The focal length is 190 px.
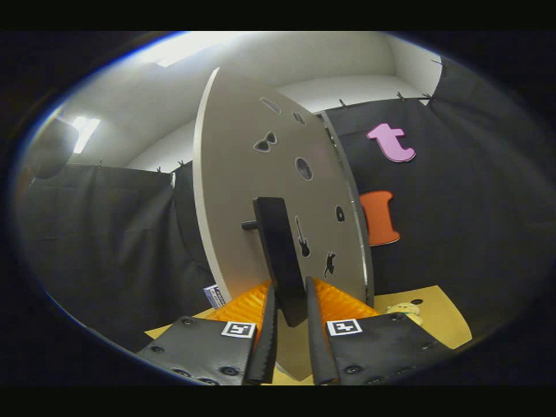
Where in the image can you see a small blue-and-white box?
(214, 295)

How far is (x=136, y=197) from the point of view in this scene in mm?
1096

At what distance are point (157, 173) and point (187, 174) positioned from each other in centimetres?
27.0

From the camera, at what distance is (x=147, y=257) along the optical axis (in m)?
1.068

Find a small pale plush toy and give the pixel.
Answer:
[405, 308]

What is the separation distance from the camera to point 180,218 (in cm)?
135.9

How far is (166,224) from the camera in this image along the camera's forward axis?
1306 millimetres

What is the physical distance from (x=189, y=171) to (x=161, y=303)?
118.8 cm

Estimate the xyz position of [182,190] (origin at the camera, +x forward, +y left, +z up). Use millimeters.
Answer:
(1379, 768, 173)

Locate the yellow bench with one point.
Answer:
[442, 315]

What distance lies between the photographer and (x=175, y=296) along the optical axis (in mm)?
1158

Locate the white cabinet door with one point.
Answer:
[240, 191]

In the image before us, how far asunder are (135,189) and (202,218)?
1.402 m

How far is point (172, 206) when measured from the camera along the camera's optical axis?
4.532 ft

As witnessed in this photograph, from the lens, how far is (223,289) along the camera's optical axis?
11.1cm

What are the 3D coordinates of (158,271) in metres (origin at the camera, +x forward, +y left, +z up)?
(1.115, 0.884, -0.509)

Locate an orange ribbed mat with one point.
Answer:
(338, 304)

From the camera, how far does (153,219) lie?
1.201 meters
